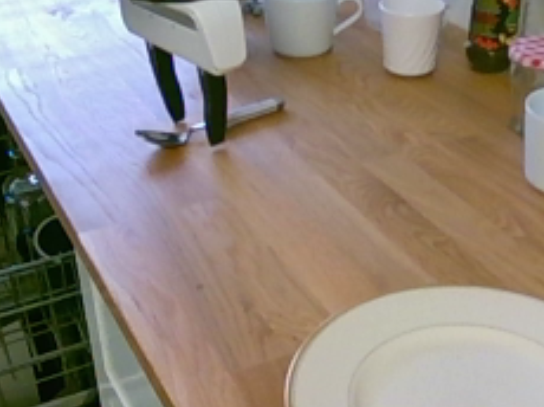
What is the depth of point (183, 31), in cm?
90.9
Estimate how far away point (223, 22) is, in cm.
87.0
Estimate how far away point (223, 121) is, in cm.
97.2
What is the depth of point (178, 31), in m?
0.918
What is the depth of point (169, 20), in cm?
92.5
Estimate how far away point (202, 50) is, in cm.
89.1
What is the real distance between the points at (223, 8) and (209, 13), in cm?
1.6
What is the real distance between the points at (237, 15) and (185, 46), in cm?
7.2
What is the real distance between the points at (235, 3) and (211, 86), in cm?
9.6
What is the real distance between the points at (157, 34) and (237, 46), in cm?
12.2
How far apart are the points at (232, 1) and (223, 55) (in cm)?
5.2
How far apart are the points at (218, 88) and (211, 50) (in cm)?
7.4
